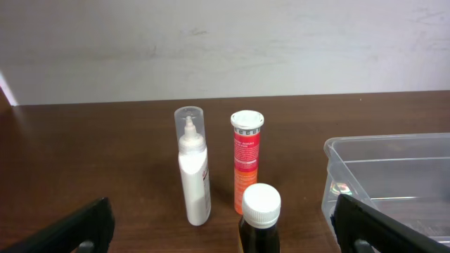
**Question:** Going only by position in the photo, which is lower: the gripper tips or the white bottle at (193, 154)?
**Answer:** The gripper tips

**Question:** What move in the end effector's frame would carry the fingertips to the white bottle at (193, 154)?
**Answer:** Left by 1.3 in, down by 2.4 in, forward by 5.3 in

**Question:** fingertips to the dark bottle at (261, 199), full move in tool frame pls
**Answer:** Right by 1.1 in, down by 2.2 in, forward by 2.5 in

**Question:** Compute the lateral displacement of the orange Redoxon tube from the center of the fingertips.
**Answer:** Right by 0.9 in

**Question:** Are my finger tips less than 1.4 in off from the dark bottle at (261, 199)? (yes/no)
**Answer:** No

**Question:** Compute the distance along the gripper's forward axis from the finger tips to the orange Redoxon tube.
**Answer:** About 5.7 in

